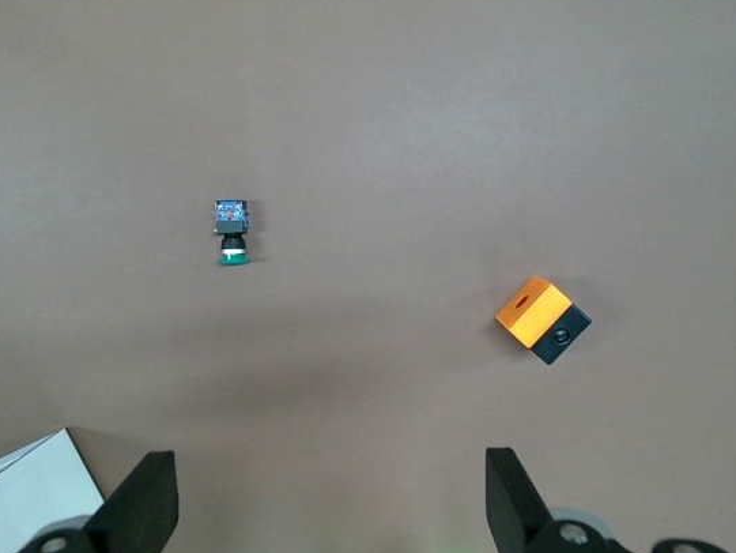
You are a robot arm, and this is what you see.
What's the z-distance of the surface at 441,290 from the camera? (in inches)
It's 26.4 inches away.

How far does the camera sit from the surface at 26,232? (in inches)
Depth: 26.4 inches.

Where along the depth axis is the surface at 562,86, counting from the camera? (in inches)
About 24.9 inches.

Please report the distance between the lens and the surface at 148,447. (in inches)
Roughly 27.8 inches from the viewpoint.

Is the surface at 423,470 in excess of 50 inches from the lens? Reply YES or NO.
NO.

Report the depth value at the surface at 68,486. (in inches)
Roughly 25.8 inches.

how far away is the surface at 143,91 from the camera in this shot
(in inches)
The camera is 25.4 inches from the surface at 143,91.

